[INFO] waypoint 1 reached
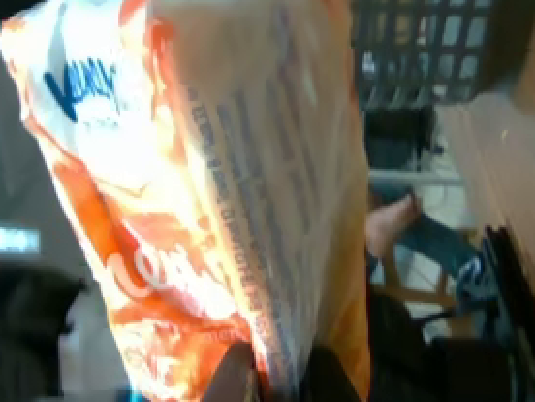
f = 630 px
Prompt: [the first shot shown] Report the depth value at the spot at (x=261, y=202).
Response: about 80 mm

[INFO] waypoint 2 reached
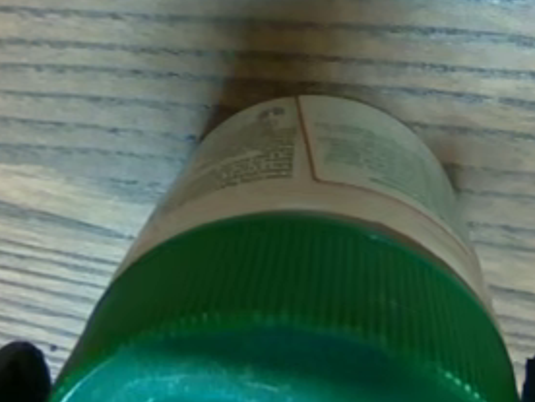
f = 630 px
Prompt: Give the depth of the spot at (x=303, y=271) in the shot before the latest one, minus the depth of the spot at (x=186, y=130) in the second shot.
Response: -65 mm

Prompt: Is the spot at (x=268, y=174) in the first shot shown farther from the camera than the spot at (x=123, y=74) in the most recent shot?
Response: no

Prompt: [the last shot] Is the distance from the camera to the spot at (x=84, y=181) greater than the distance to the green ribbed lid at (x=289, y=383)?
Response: yes

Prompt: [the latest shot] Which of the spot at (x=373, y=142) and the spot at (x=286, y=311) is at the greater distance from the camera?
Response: the spot at (x=373, y=142)

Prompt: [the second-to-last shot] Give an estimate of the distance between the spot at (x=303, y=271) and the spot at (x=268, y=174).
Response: about 15 mm

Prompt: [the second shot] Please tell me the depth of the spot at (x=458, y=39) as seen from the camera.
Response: about 133 mm

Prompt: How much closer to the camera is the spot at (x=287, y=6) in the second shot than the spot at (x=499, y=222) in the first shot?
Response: 423 mm

